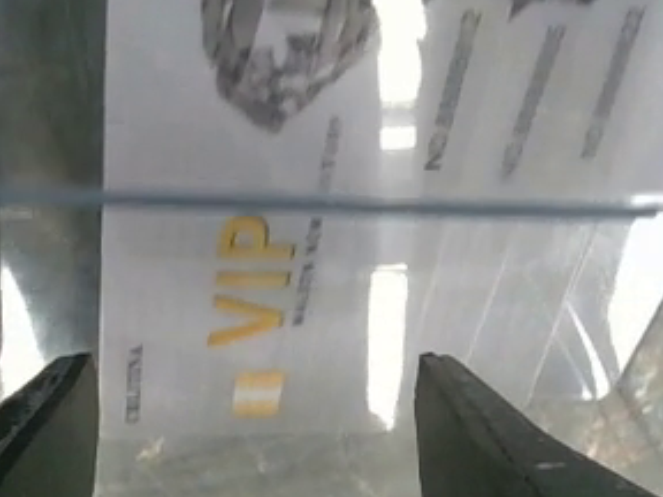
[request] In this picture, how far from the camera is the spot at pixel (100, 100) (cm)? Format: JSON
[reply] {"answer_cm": 14.4}
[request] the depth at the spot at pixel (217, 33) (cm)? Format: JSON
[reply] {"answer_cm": 14.1}
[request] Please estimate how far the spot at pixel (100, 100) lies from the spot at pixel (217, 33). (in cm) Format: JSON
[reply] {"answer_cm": 2.0}
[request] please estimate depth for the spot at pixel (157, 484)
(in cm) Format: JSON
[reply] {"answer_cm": 20.2}
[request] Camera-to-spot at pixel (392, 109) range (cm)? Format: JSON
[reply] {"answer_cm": 15.5}
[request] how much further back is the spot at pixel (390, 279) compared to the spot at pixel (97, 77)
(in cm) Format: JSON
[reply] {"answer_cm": 3.6}
